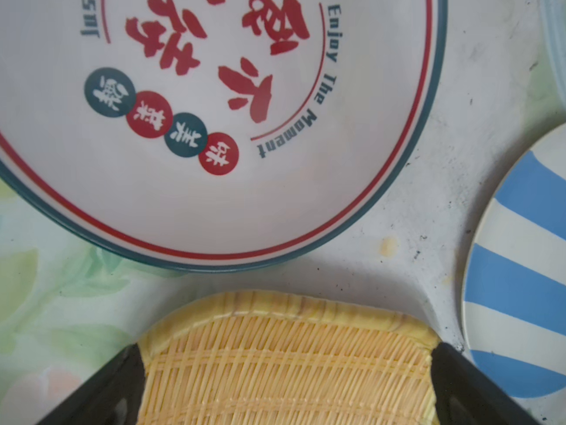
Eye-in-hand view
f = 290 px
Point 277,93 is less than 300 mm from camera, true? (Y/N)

Y

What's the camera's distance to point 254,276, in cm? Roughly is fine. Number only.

16

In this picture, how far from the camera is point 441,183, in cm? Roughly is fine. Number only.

18

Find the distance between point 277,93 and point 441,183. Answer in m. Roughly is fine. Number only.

0.12

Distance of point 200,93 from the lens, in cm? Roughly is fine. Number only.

13

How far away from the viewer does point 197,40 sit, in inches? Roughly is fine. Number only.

5

